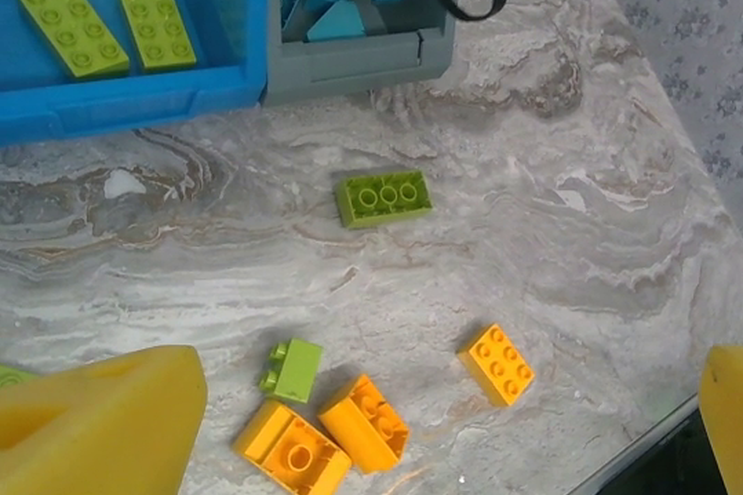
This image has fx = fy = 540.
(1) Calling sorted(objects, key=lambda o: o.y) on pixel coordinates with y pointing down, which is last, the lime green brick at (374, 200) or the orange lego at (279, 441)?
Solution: The orange lego.
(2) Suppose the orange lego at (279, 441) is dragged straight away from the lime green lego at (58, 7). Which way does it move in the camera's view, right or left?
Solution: Right.
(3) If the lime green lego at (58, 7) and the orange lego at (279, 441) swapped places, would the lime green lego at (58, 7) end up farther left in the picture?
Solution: No.
